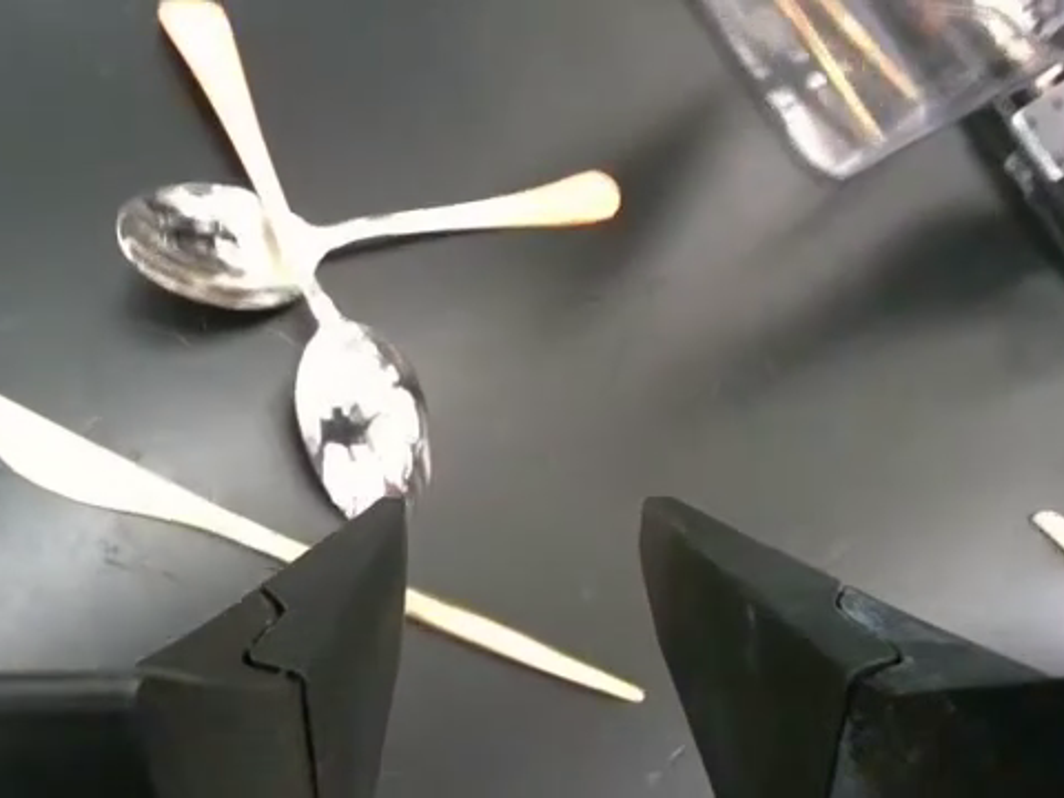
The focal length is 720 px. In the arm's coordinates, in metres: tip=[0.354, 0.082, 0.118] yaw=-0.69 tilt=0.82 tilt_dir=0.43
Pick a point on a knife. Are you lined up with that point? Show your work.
Knife: at (125, 493)
Going straight down, the gripper lands at: (321, 605)
Offset right in the image ≈ -0.058 m
Offset up in the image ≈ 0.028 m
Image right, in the arm's axes = (cos(yaw), sin(yaw)) = (cos(-0.69), sin(-0.69)) = (0.771, -0.637)
Image up, in the arm's axes = (-sin(yaw), cos(yaw)) = (0.637, 0.771)
Move = offset right * image right + offset up * image up = -0.058 * (0.771, -0.637) + 0.028 * (0.637, 0.771) = (-0.027, 0.059) m
Goal = tip + move = (0.354, 0.082) + (-0.027, 0.059) = (0.327, 0.141) m
Distance to move = sqrt((-0.027)^2 + 0.059^2) = 0.065 m
Lined up (within 0.02 m)? 0.065 >= 0.02, so no
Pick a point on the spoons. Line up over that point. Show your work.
Spoons: at (220, 249)
Going straight down, the gripper lands at: (321, 605)
Offset right in the image ≈ -0.045 m
Offset up in the image ≈ 0.097 m
Image right, in the arm's axes = (cos(yaw), sin(yaw)) = (cos(-0.69), sin(-0.69)) = (0.771, -0.637)
Image up, in the arm's axes = (-sin(yaw), cos(yaw)) = (0.637, 0.771)
Move = offset right * image right + offset up * image up = -0.045 * (0.771, -0.637) + 0.097 * (0.637, 0.771) = (0.027, 0.103) m
Goal = tip + move = (0.354, 0.082) + (0.027, 0.103) = (0.381, 0.185) m
Distance to move = sqrt(0.027^2 + 0.103^2) = 0.106 m
Lined up before the move (within 0.02 m)? 0.106 >= 0.02, so no
